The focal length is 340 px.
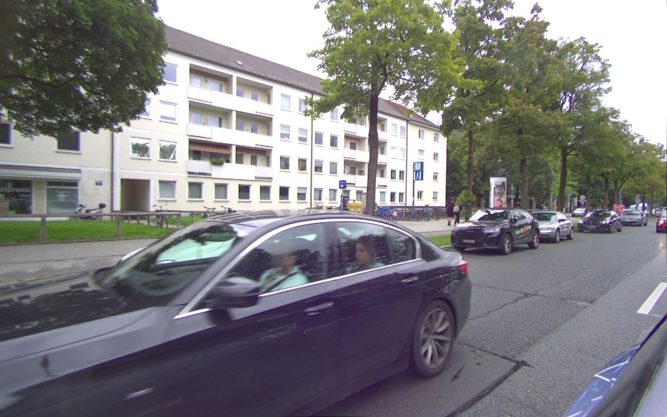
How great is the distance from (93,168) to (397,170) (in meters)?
34.1

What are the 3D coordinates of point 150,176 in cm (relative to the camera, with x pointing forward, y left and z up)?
(2583, 1333, 205)

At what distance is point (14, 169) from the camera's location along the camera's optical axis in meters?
20.1

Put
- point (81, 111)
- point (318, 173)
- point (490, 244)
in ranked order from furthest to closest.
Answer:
point (318, 173) > point (81, 111) > point (490, 244)

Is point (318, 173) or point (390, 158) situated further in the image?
point (390, 158)

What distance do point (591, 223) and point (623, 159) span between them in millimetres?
5800

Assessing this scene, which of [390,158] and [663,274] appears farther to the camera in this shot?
[390,158]

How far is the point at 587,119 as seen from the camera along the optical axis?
23648 millimetres

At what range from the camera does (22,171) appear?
20.4 m

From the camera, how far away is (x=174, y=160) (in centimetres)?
2699

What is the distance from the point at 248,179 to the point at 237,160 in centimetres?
225

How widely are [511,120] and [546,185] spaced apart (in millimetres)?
38663

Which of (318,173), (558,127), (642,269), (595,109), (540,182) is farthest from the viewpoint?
(540,182)

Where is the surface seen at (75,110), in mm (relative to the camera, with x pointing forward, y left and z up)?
(14066, 10343, 3688)

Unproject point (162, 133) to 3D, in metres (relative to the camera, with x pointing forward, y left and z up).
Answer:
(26.31, 12.75, 5.17)

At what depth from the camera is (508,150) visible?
20.1 metres

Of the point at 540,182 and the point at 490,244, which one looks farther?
the point at 540,182

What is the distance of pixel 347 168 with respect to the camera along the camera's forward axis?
41.6m

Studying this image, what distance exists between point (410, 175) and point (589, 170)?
22.0 metres

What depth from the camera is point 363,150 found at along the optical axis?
136 feet

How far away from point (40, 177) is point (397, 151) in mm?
37235

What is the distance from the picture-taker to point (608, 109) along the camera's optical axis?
21.4 metres

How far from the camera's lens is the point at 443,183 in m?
54.3
